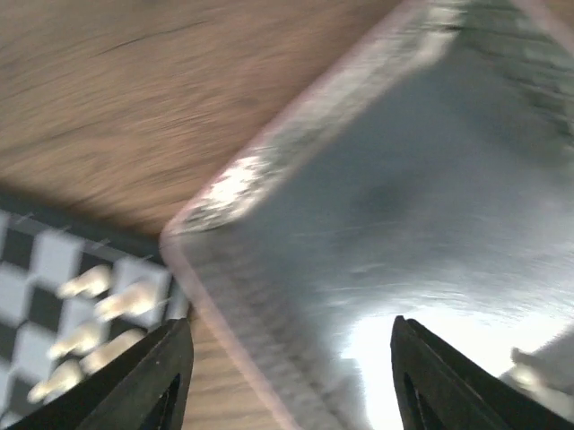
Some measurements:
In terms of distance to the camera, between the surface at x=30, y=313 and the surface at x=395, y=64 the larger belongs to the surface at x=30, y=313.
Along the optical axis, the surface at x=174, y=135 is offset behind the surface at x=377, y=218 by 3.3 cm.
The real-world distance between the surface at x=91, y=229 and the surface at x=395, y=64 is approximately 19.7 cm.
